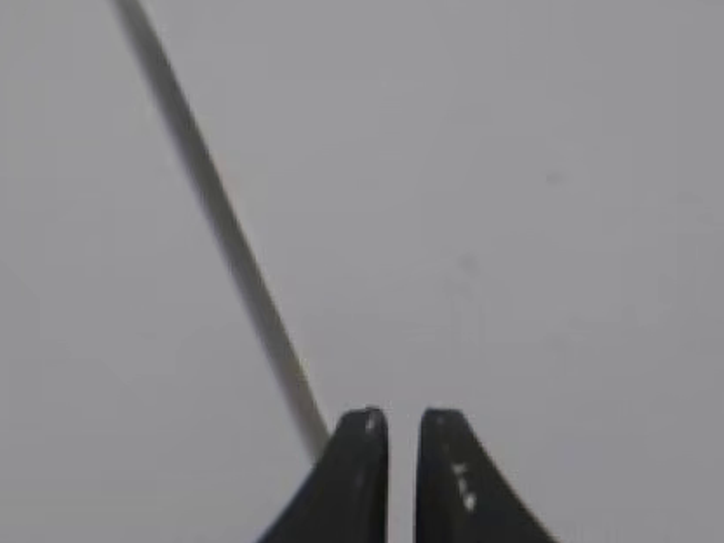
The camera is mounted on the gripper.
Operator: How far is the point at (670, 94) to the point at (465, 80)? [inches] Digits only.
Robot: 2.7
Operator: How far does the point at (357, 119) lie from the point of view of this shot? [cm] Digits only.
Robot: 27.7
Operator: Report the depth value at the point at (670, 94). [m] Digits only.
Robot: 0.281
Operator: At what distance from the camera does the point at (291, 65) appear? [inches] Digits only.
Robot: 11.1
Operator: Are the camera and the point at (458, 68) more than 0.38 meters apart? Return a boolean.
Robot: False
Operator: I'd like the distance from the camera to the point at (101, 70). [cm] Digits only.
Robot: 28.2
